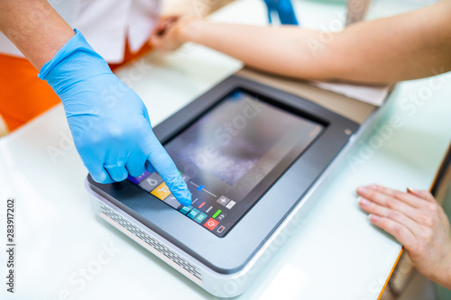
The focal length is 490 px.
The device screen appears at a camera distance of 23.2 inches.
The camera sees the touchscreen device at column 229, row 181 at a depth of 21.9 inches.
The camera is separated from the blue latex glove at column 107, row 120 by 19.8 inches.
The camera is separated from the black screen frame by 20.3 inches.
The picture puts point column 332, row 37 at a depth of 27.2 inches.
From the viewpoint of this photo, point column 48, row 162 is 24.7 inches away.
